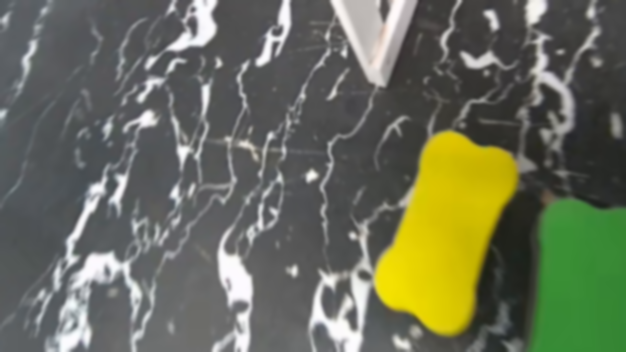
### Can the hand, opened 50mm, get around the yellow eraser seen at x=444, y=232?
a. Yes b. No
a

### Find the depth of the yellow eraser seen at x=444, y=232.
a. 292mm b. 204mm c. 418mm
b

